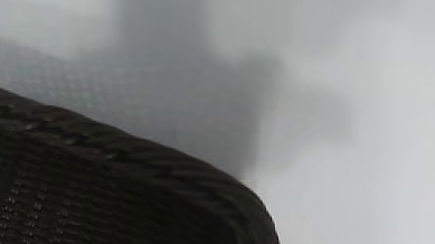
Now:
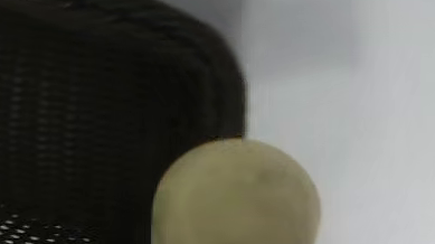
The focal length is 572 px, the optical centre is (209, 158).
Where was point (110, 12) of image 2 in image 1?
[153, 167]
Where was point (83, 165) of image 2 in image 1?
out of view
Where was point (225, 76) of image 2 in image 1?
[261, 239]
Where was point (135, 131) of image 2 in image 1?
out of view
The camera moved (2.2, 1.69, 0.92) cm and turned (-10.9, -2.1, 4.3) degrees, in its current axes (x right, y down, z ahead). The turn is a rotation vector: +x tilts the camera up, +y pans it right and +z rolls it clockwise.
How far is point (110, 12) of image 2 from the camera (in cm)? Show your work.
Same point in image 1: (153, 167)
Lens distortion: small
Corrected for the turn = (153, 167) rotated by (10.9, 2.1, -4.3) degrees = (170, 61)
Shift in x = 170 - 110 = 60 px
Pixels from centre = 170 - 209 = -39 px
Depth = (focal length * move right - pixels from centre * move ahead) / shift = (572 * 2.2 - (-39) * 0.92) / 60 = (1258.4 - (-35.88)) / 60 = 1294.28 / 60 = 21.6 cm
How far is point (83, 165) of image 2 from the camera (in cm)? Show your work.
Same point in image 1: out of view, so can't triangulate
Estimated depth: about 34.1 cm
